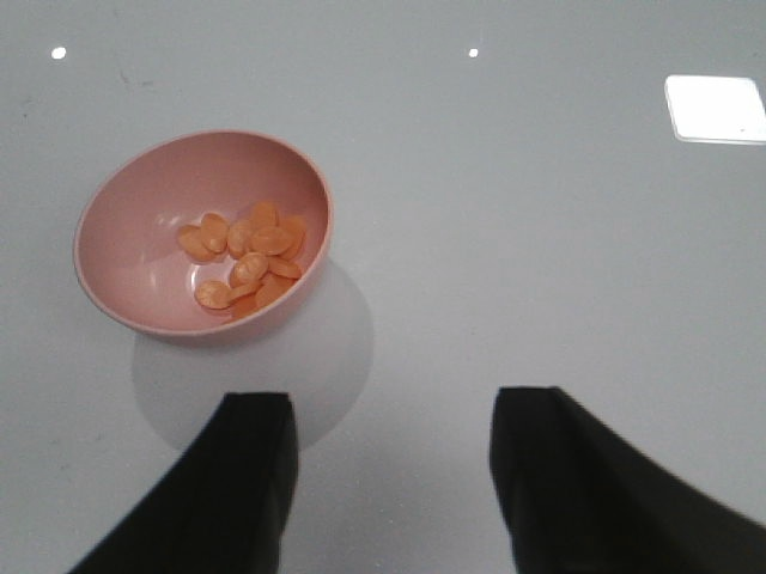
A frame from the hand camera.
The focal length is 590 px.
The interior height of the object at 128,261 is 0.051m.
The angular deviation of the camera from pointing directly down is 31°.
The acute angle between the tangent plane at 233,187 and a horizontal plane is 61°.
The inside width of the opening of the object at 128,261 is 0.130m.
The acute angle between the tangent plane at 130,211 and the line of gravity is 29°.
